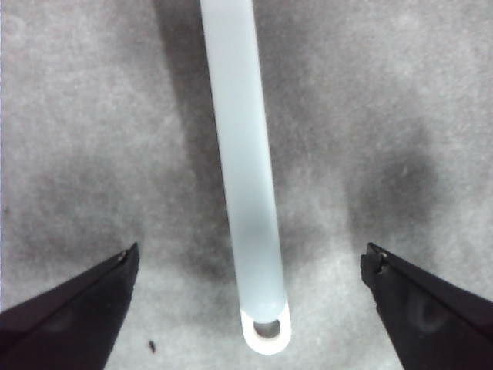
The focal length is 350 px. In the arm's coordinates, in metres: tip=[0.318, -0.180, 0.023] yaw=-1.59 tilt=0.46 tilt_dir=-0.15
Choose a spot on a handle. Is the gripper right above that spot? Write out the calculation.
Handle: at (242, 154)
Going straight down, the gripper lands at: (252, 255)
Error right in the image ≈ -0.003 m
Error up in the image ≈ 0.037 m
Image right, in the arm's axes = (cos(yaw), sin(yaw)) = (cos(-1.59), sin(-1.59)) = (-0.019, -1.000)
Image up, in the arm's axes = (-sin(yaw), cos(yaw)) = (1.000, -0.019)
Move = error right · image right + error up · image up = -0.003 · (-0.019, -1.000) + 0.037 · (1.000, -0.019) = (0.037, 0.002) m
Goal = tip + move = (0.318, -0.180) + (0.037, 0.002) = (0.355, -0.178) m
Length of the move = √(0.037² + 0.002²) = 0.037 m
Lined up (within 0.02 m)? 0.037 ≥ 0.02, so no
